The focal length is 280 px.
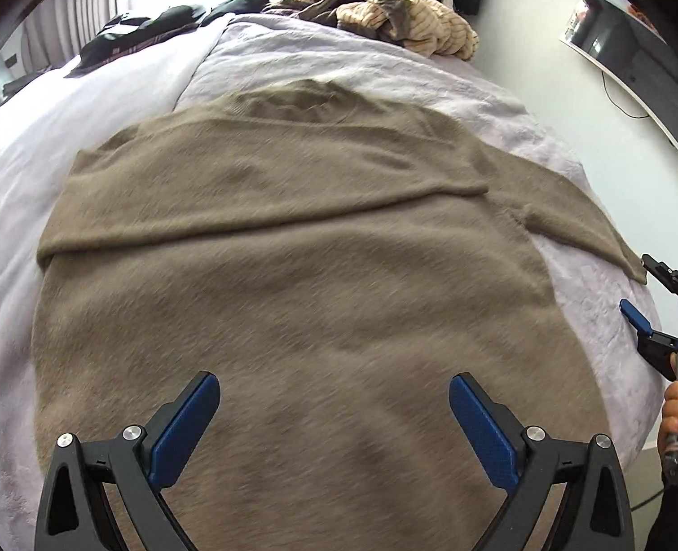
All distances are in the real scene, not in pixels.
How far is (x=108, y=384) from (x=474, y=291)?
0.233 m

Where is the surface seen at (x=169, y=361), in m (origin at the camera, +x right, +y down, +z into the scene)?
(-0.088, 0.043, 0.119)

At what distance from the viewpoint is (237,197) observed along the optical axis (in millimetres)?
176

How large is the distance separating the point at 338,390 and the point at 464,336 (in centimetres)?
8.7

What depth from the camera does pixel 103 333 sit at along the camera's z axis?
4.43 inches

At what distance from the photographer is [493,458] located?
0.062m

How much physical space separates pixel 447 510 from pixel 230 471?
0.108 meters

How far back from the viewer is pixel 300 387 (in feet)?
0.408

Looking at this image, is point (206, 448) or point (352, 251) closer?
point (206, 448)

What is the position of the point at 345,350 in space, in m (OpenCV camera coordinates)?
(0.003, 0.039, 0.140)

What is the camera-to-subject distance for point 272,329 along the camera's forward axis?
0.460 feet

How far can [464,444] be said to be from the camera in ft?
0.389

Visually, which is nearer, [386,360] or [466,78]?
[386,360]

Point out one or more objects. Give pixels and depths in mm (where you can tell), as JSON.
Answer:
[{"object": "wall screen", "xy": [633, 54]}, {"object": "brown knit sweater", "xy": [295, 275], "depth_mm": 157}]

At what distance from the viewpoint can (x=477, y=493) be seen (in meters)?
0.099

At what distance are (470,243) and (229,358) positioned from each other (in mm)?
181

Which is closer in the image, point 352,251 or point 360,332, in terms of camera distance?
point 360,332

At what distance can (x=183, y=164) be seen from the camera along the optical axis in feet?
0.586
